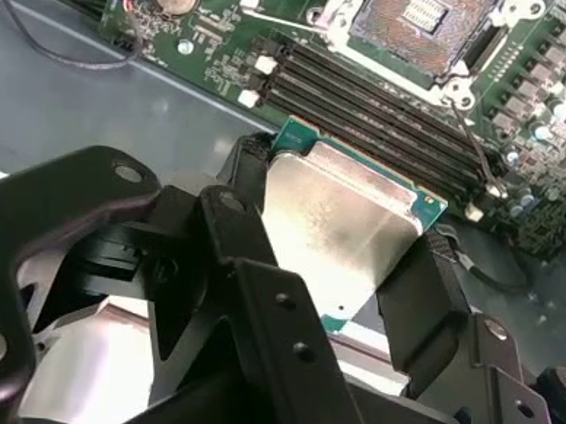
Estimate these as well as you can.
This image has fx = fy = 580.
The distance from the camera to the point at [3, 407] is 63mm.
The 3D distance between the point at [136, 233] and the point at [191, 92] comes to 221mm.
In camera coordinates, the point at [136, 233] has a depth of 105mm.
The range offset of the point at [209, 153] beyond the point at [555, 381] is 168mm.
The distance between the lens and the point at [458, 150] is 331mm.
